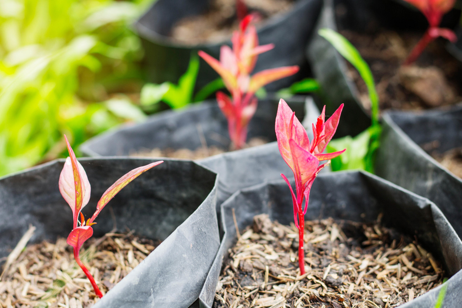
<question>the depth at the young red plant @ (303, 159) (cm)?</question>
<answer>Roughly 22.9 centimeters.</answer>
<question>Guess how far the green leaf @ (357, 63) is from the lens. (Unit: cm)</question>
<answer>Close to 39.2 centimeters.</answer>
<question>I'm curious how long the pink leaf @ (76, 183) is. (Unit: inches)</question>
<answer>2.0 inches end to end.</answer>
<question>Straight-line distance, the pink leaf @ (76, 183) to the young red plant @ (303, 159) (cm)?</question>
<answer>My estimate is 12.3 centimeters.</answer>
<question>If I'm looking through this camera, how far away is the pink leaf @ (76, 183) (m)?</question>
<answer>Estimated at 0.238 meters.</answer>
